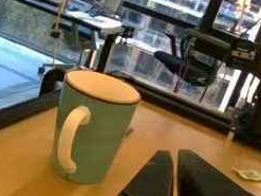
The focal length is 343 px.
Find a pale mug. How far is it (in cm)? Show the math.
Pixel: (93, 126)
Edge pixels: (57, 115), (122, 140)
Span in the image = √((122 - 57)² + (140 - 115)²) = 70 px
Real span ≈ 8.3 cm
Distance = focal length × real span / span in the image = 343 × 8.3 / 70 = 40.7 cm
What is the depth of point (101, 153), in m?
0.409
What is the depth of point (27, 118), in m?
0.538
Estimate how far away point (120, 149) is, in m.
0.540
